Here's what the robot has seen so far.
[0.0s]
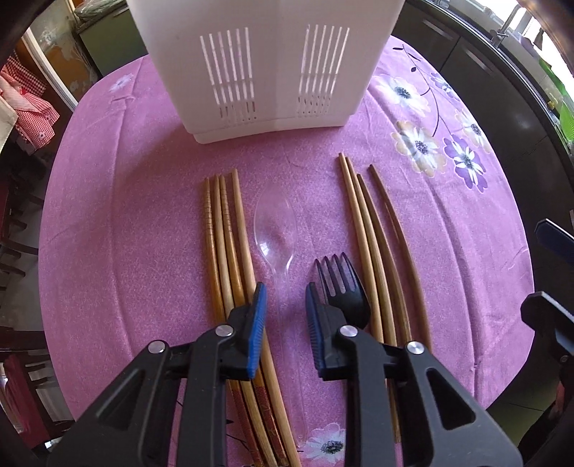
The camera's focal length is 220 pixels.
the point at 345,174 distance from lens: 15 cm
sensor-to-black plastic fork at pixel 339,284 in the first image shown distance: 13 cm
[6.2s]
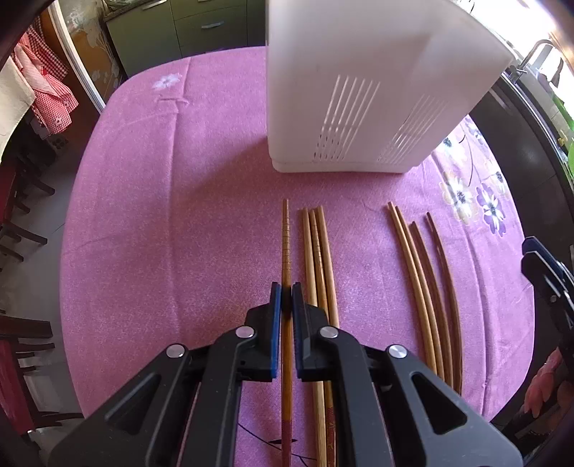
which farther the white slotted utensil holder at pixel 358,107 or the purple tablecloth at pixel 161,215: the purple tablecloth
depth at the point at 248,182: 17 cm
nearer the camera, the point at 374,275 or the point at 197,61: the point at 374,275
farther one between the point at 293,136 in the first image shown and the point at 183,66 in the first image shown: the point at 293,136 in the first image shown
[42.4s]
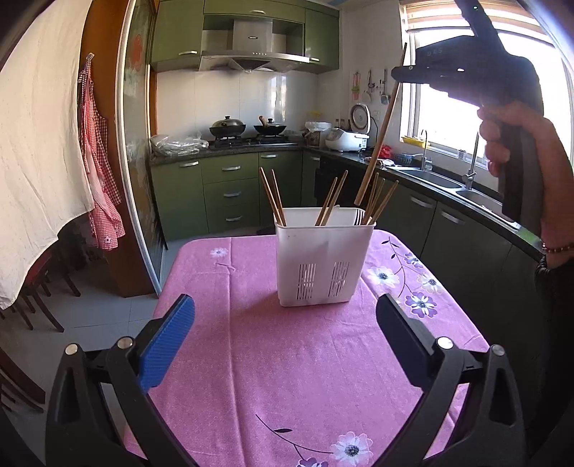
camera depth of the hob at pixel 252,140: 186 cm
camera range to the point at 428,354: 6 cm
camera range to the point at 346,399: 22 cm
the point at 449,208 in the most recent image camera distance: 74 cm
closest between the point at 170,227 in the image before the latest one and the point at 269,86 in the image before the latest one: the point at 269,86 in the image before the latest one
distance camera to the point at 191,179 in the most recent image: 157 cm
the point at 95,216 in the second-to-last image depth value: 15 cm
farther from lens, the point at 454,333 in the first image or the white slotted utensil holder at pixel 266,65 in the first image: the point at 454,333 in the first image
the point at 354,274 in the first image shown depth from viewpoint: 13 cm
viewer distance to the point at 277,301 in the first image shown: 13 cm
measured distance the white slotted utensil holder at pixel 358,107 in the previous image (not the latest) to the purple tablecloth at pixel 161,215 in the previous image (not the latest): 16 cm
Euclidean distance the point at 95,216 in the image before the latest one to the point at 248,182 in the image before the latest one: 15 cm
